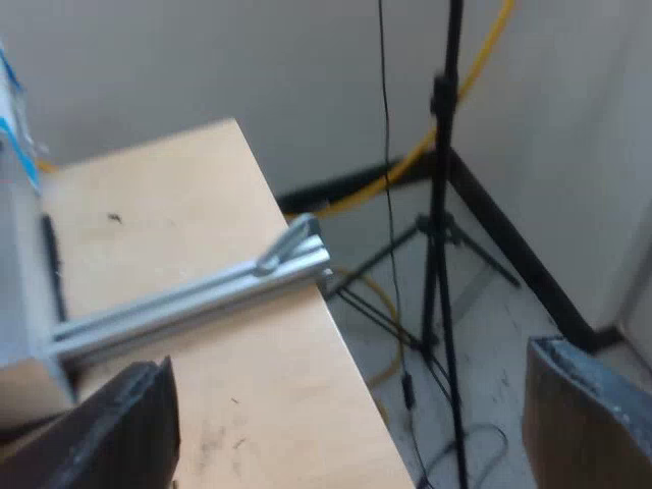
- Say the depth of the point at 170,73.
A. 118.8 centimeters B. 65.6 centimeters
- A
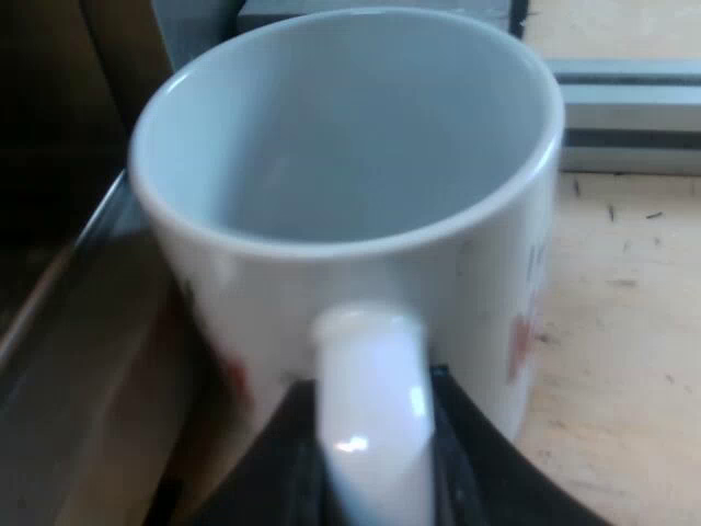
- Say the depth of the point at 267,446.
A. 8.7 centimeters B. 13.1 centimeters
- A
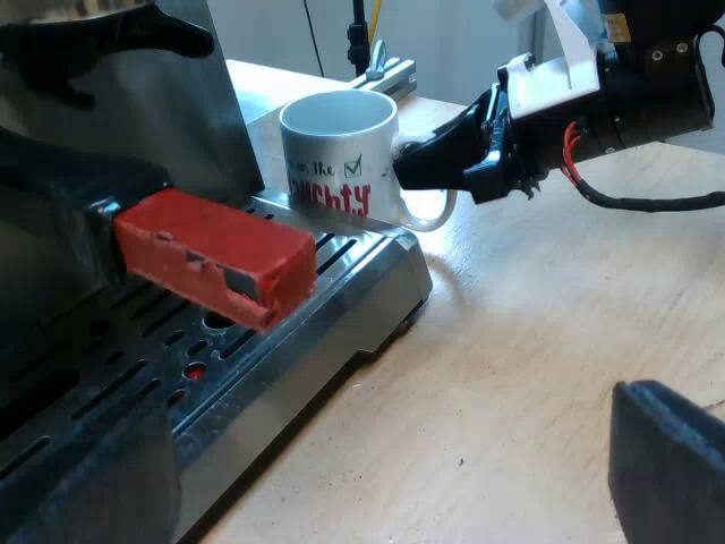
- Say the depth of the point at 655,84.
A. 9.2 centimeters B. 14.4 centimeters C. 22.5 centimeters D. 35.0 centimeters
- D
